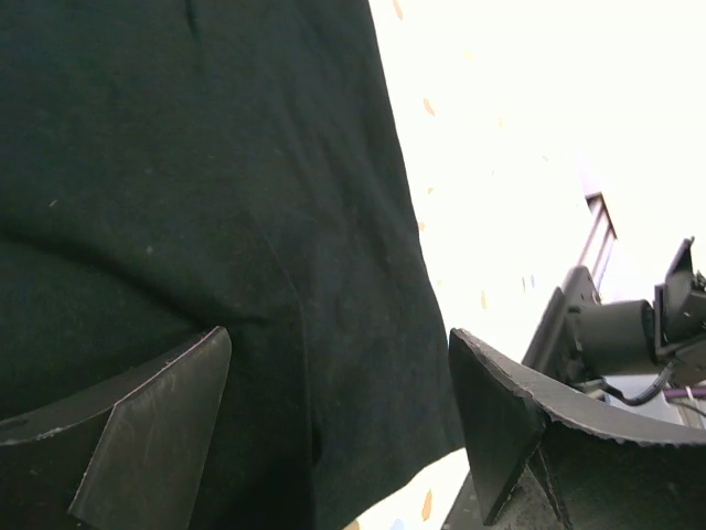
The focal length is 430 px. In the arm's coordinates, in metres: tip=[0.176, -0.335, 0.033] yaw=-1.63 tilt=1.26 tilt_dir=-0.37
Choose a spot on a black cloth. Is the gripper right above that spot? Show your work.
Black cloth: pixel (202, 166)
Going straight down, the gripper lands at: (306, 343)
Offset right in the image ≈ -0.045 m
Offset up in the image ≈ 0.057 m
Image right, in the arm's axes = (cos(yaw), sin(yaw)) = (cos(-1.63), sin(-1.63)) = (-0.059, -0.998)
Image up, in the arm's axes = (-sin(yaw), cos(yaw)) = (0.998, -0.059)
Move = offset right × image right + offset up × image up = -0.045 × (-0.059, -0.998) + 0.057 × (0.998, -0.059) = (0.060, 0.042) m
Target = tip + move = (0.176, -0.335) + (0.060, 0.042) = (0.236, -0.293) m
Distance to move = √(0.060² + 0.042²) = 0.073 m
Lined up (within 0.02 m)? 0.073 ≥ 0.02, so no
